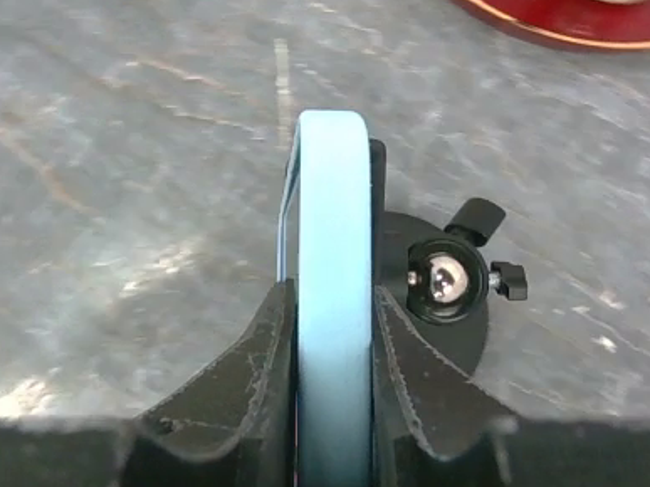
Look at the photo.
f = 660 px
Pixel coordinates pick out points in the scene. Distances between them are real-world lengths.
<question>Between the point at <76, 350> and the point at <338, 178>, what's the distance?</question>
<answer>27.6 cm</answer>
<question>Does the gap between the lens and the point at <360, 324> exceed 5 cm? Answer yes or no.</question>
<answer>Yes</answer>
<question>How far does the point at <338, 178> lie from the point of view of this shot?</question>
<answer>11.6 cm</answer>
